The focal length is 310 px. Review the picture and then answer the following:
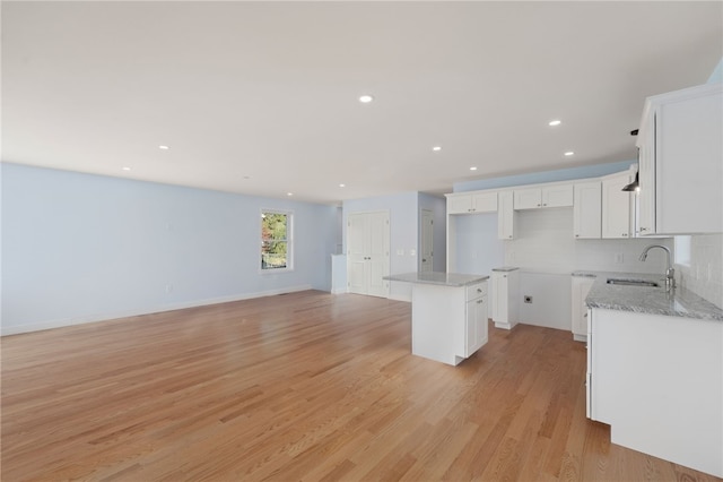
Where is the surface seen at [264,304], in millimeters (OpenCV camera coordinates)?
(-2123, 1403, 6852)

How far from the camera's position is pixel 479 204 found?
208 inches

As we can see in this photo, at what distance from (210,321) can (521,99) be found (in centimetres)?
548

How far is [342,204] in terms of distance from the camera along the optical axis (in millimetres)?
8828

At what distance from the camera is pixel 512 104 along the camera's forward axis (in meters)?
2.61

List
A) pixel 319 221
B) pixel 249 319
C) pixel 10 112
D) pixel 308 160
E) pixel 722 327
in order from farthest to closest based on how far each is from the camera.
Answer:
pixel 319 221, pixel 249 319, pixel 308 160, pixel 10 112, pixel 722 327

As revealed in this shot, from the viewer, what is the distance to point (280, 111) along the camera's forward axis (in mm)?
2754

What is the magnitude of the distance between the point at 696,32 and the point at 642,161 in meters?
0.85

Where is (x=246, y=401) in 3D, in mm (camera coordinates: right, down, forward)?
(-987, 1375, 2682)

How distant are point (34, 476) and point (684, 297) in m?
4.55

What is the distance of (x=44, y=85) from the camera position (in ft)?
7.47

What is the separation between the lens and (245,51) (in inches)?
73.9

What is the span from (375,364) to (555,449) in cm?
179

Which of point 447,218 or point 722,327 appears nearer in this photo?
point 722,327

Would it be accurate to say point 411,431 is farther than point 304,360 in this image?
No

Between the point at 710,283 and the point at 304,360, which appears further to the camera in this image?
the point at 304,360

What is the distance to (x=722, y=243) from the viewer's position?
2000mm

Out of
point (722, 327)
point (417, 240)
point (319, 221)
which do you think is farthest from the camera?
point (319, 221)

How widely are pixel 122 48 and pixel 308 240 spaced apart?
23.6 feet

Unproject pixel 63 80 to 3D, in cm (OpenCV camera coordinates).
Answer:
(-212, -114, 221)

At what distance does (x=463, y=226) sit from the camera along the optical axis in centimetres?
587

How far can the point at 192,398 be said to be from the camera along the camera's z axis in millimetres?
2732

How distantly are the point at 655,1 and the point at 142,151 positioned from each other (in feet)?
15.8
